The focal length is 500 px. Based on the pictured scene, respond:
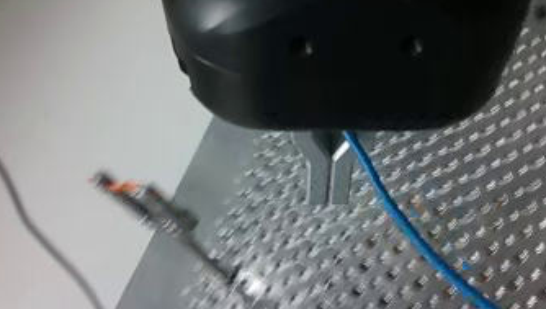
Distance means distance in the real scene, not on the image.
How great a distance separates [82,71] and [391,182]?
37.2 cm

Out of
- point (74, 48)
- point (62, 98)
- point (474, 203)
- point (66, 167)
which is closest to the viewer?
point (474, 203)

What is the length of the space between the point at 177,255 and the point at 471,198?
233mm

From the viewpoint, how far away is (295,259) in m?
0.375

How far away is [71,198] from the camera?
0.479m

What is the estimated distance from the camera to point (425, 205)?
1.229 ft

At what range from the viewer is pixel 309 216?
390 millimetres

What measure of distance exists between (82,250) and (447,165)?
1.055 ft

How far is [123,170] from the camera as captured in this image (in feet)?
1.575

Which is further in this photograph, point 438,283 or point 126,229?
point 126,229

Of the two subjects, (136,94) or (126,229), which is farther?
(136,94)

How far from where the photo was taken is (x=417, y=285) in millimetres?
347

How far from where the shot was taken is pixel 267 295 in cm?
36.7

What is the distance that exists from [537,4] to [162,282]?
0.406m

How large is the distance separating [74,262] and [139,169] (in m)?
0.100

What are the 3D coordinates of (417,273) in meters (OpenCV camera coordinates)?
(0.104, 0.086, 0.351)

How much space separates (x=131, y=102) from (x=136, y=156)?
71mm

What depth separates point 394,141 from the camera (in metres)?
0.407

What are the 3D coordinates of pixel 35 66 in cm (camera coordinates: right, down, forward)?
(-27.3, -10.1, 58.8)

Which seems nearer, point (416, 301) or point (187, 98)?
point (416, 301)

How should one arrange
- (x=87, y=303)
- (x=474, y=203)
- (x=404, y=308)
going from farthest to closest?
1. (x=87, y=303)
2. (x=474, y=203)
3. (x=404, y=308)

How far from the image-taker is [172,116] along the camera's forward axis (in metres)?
0.503

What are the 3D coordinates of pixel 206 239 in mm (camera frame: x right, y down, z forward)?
(-53, 68, 399)
